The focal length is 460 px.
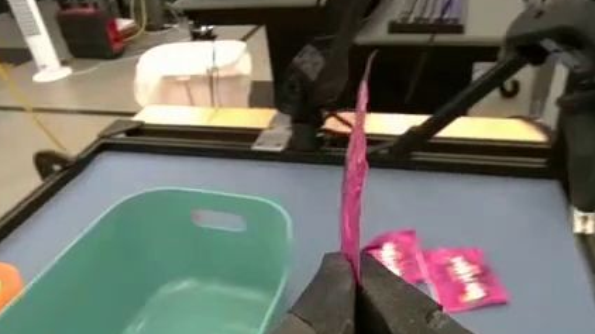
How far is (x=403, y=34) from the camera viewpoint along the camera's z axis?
986mm

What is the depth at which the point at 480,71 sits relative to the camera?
94.9 centimetres

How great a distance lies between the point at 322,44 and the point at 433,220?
264 mm

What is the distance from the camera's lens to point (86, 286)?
42.3 centimetres

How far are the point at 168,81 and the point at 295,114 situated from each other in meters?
1.37

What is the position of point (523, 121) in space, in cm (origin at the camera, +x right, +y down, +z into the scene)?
(37.5, -7.4, 75.5)

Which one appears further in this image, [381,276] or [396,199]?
[396,199]

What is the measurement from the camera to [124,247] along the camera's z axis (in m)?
0.47

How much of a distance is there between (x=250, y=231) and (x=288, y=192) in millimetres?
208

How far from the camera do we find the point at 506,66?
0.56 meters

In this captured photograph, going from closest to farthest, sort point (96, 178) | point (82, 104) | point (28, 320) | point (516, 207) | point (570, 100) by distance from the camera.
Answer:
point (570, 100)
point (28, 320)
point (516, 207)
point (96, 178)
point (82, 104)

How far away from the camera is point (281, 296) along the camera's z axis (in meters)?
0.40

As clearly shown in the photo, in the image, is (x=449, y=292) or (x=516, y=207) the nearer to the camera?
(x=449, y=292)

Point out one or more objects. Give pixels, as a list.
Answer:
- magenta-pink candy packet [353, 157]

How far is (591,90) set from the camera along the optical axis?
0.983 ft

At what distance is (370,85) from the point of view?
1.06 metres

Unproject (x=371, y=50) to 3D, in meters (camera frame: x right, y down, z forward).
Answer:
(0.160, -0.249, 1.001)

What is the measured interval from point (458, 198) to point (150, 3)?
4775 mm
